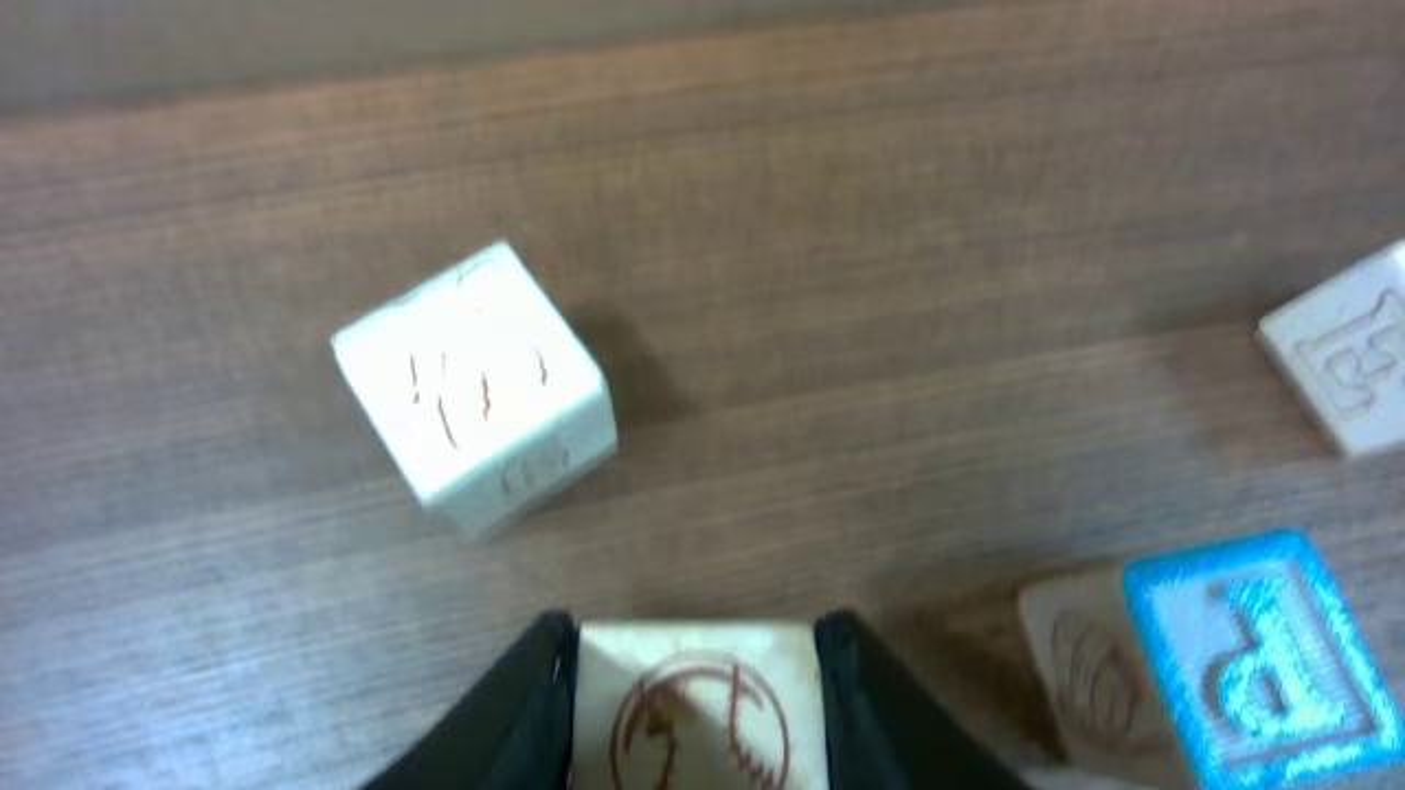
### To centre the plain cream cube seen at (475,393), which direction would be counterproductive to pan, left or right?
right

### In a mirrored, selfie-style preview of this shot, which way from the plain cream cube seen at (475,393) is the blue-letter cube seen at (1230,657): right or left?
left

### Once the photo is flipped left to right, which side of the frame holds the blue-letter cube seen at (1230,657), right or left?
left

